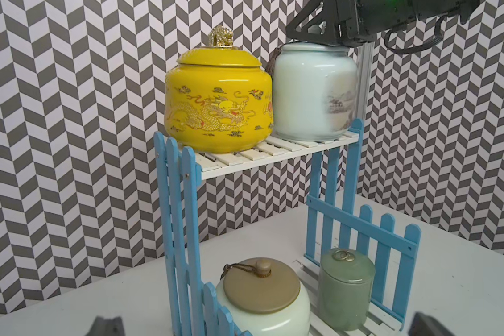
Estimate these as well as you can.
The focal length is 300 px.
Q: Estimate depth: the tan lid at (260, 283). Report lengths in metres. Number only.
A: 0.386
